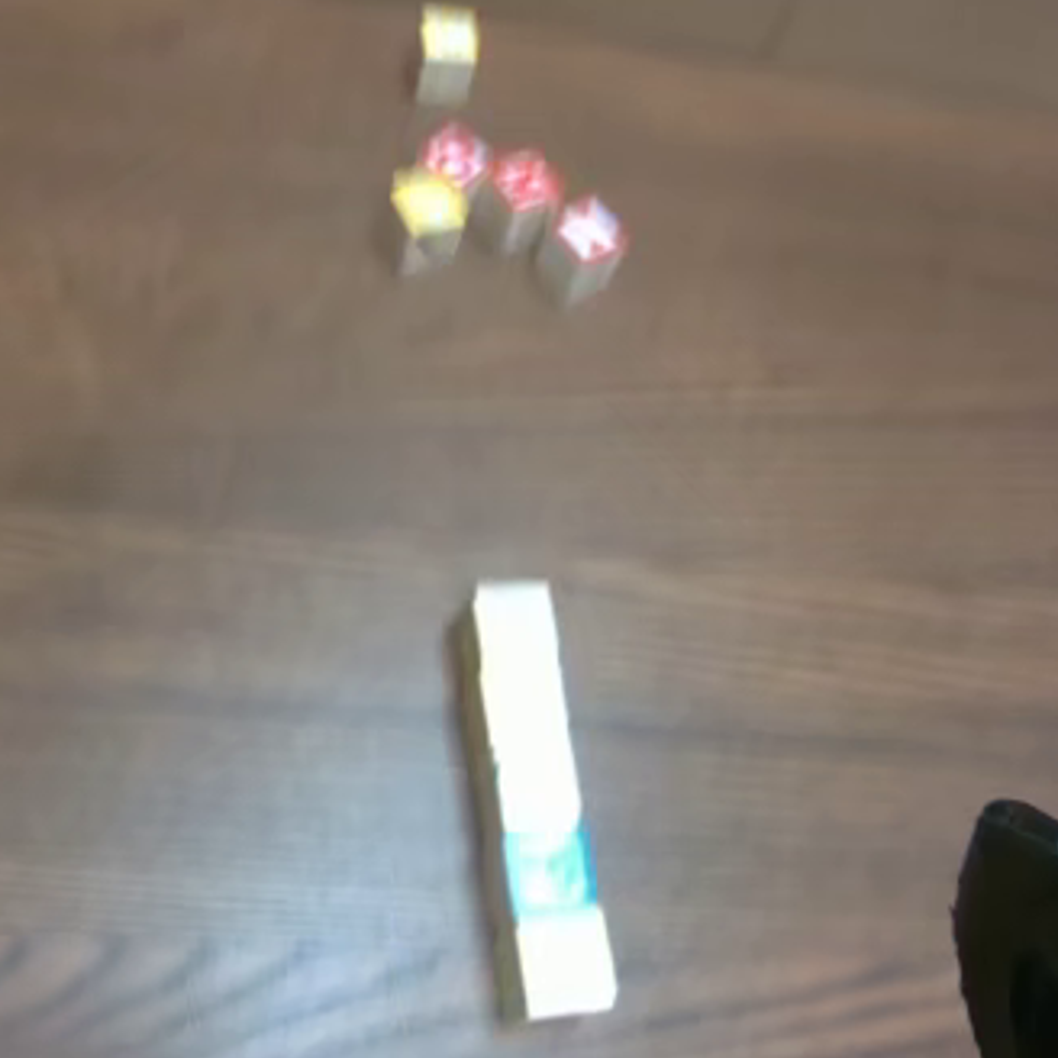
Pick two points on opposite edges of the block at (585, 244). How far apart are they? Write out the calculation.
True size ~ 4.9 cm
Endpoints: (544, 286), (615, 215)
Size in pixels = sqrt((615 - 544)**2 + (286 - 215)**2) = 100 px
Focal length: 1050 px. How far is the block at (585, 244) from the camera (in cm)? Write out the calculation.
Depth = focal length * true size / size in pixels = 1050 * 4.9 / 100 = 51.5 cm
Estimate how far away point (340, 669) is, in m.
0.41
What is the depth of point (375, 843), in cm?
38.5
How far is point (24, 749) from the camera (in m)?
0.38
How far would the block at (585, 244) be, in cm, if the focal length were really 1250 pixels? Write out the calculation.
Depth = focal length * true size / size in pixels = 1250 * 4.9 / 100 = 61.2 cm
